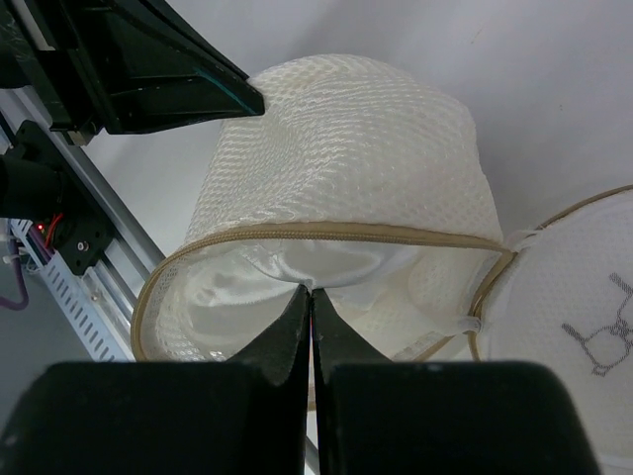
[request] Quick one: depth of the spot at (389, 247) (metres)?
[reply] That's 0.155 metres.
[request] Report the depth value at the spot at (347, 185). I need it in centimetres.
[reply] Looks like 14.7 centimetres.
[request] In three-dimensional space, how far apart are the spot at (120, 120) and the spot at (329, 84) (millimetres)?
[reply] Roughly 114 millimetres in a straight line.
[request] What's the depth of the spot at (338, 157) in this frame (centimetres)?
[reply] Close to 15.4 centimetres.
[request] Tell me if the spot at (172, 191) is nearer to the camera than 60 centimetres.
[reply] Yes.
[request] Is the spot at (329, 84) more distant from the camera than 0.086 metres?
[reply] Yes.
